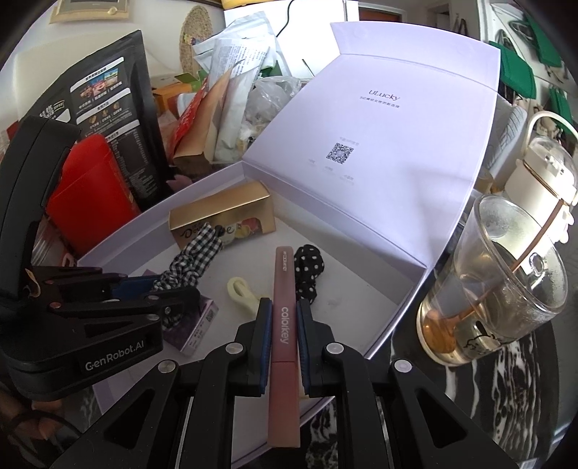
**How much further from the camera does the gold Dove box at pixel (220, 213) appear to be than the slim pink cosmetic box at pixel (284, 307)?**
approx. 8cm

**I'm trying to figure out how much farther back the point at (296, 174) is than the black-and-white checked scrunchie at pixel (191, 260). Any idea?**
approx. 3cm

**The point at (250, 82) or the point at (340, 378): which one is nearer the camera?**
the point at (340, 378)

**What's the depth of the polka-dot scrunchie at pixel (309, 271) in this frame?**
approx. 17cm

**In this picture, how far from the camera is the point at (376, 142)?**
approx. 16cm

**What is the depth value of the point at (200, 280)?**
approx. 20cm

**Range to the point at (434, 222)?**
approx. 12cm

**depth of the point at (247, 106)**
approx. 26cm

